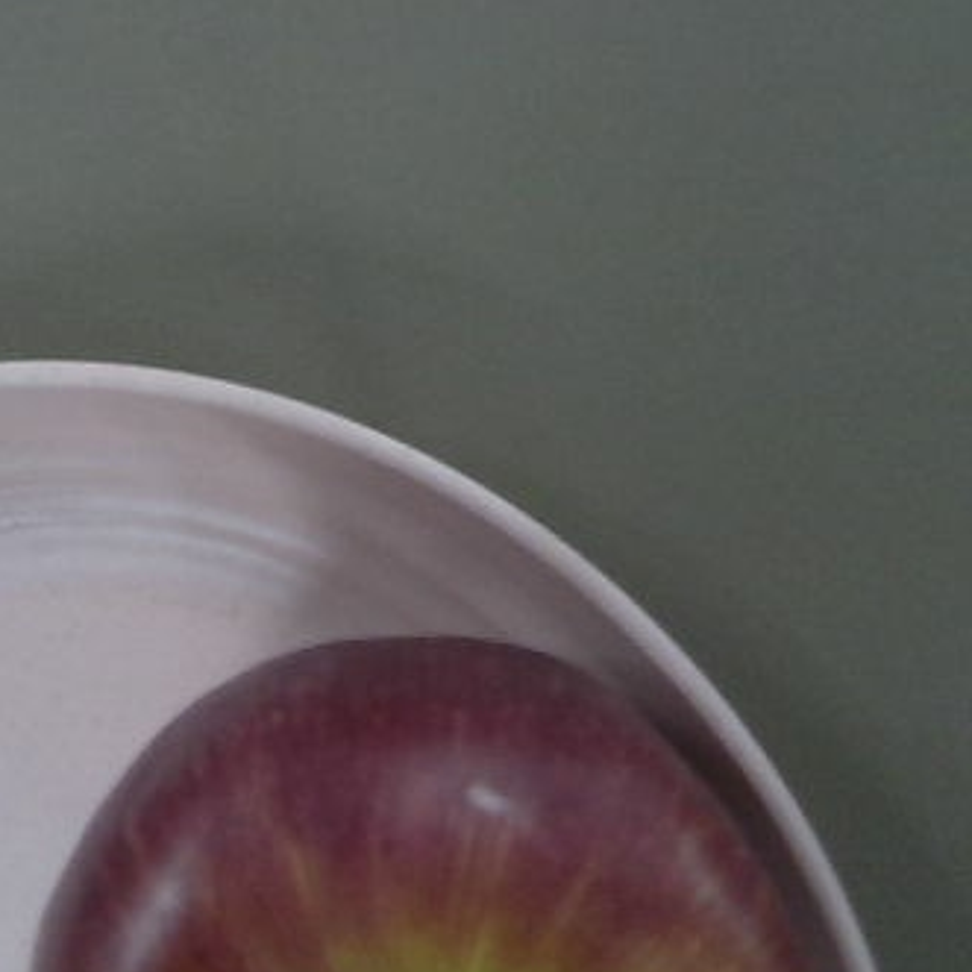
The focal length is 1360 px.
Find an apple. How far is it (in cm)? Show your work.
Location: (383, 820)
Opposite edges: (92, 820), (732, 820)
Size in pixels = 732 - 92 = 640 px
Real size ≈ 6.9 cm
Depth = focal length · real size / size in pixels = 1360 · 6.9 / 640 = 14.7 cm
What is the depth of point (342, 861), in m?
0.13
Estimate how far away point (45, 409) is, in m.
0.16
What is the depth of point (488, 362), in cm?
18.4
